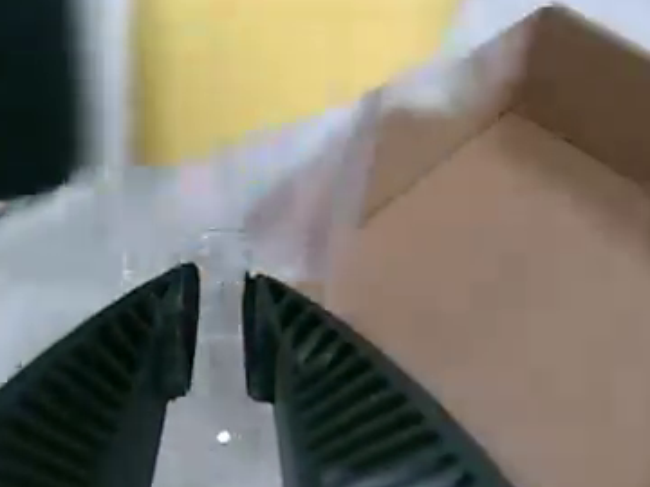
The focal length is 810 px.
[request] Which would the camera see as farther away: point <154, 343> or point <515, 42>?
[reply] That's point <515, 42>.
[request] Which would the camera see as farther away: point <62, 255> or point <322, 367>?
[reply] That's point <62, 255>.
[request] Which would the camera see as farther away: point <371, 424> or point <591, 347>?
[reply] That's point <591, 347>.
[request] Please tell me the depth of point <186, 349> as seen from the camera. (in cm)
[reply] Roughly 12.8 cm.
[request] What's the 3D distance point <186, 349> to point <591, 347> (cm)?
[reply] Best guess: 20.6 cm.
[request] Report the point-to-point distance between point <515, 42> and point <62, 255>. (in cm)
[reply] Just about 20.0 cm.
